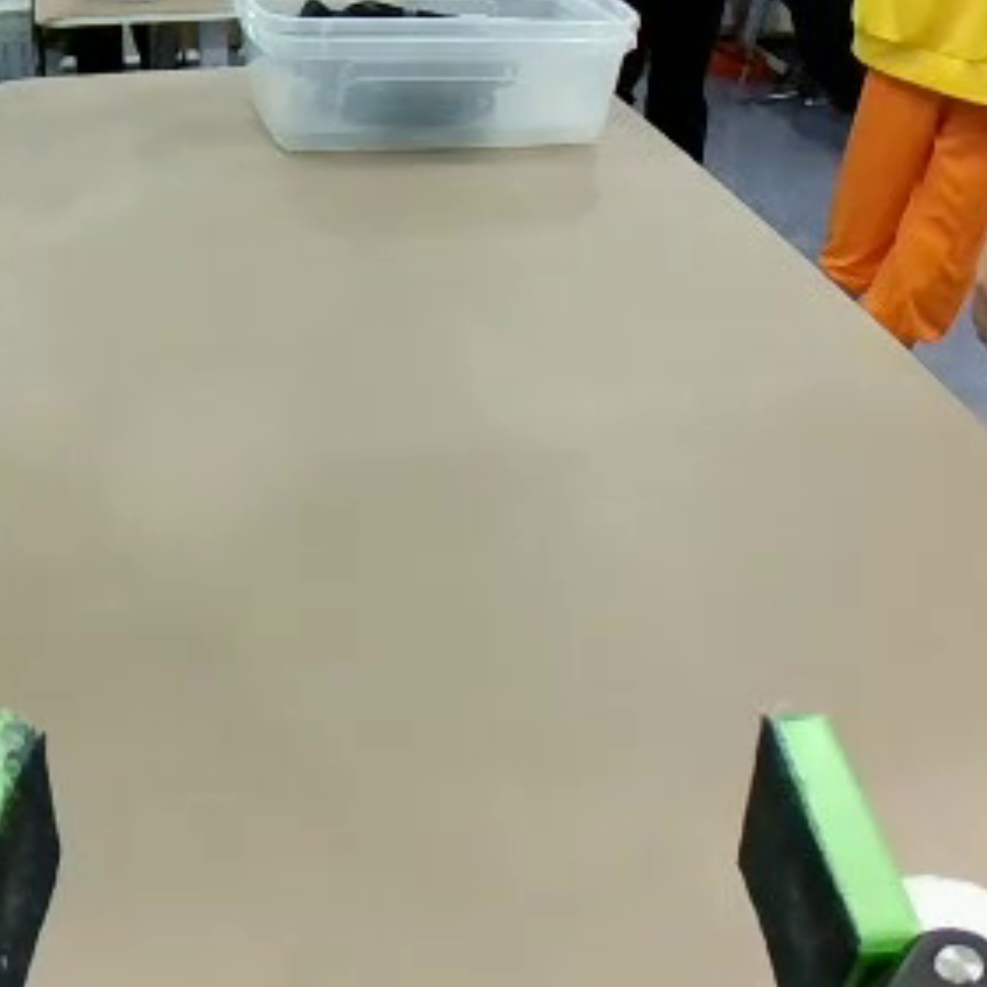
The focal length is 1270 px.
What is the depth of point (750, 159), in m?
3.489
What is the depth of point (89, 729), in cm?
50.4
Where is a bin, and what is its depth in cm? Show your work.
Location: (435, 54)
Opposite edges: (245, 60), (630, 47)
Size in the image = √((630 - 245)² + (60 - 47)²) = 385 px
Physical size ≈ 31.4 cm
Distance = focal length × physical size / size in the image = 1270 × 31.4 / 385 = 103.6 cm
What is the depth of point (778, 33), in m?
4.011
